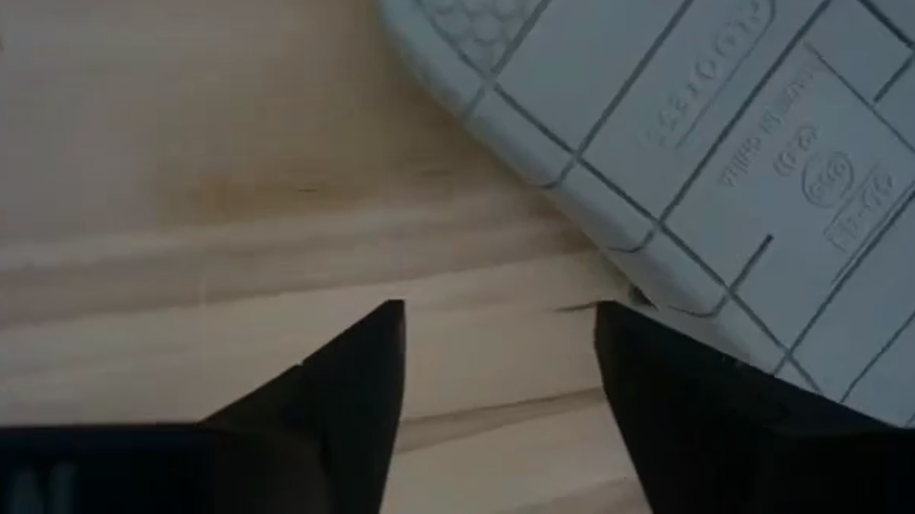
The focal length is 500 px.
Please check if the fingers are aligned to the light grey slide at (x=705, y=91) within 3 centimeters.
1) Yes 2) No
2
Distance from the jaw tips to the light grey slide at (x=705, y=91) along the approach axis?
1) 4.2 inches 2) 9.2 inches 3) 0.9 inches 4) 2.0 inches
3
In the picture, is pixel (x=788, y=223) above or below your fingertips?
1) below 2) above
2
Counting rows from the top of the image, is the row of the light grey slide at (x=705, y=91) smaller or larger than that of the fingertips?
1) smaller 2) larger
1
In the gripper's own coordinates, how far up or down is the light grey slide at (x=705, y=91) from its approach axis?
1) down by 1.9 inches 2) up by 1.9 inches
2
